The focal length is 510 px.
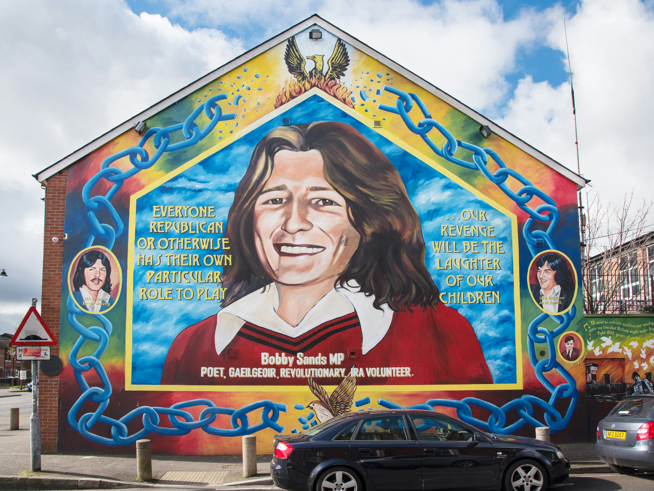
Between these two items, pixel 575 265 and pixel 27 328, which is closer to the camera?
pixel 27 328

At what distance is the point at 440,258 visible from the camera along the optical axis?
12.1m

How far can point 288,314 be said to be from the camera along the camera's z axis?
11.6 m

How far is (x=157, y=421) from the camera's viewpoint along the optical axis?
11.2m

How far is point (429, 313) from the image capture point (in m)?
11.9

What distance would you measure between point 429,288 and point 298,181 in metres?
3.95

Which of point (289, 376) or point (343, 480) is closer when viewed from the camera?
point (343, 480)

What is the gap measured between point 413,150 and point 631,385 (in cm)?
764

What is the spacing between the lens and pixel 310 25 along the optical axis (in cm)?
1268

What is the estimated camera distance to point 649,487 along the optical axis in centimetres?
811

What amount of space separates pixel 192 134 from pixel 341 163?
3575 millimetres

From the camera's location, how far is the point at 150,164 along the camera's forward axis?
474 inches

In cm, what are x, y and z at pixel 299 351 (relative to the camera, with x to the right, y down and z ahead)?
(-61, 238, 1152)

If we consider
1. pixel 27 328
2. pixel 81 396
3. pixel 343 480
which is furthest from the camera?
pixel 81 396

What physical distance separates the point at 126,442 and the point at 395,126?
943 centimetres

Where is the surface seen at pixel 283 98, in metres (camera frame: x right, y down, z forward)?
(-1.06, -3.53, 12.40)

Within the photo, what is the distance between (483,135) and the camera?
41.1 feet

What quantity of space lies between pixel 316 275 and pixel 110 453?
5863 mm

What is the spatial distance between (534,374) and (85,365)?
1015 cm

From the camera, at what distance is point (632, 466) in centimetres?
854

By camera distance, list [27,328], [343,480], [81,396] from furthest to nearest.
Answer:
1. [81,396]
2. [27,328]
3. [343,480]

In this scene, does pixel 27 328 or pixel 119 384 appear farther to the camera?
pixel 119 384

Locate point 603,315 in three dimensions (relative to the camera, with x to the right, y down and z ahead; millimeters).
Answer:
(6677, 1682, 12391)
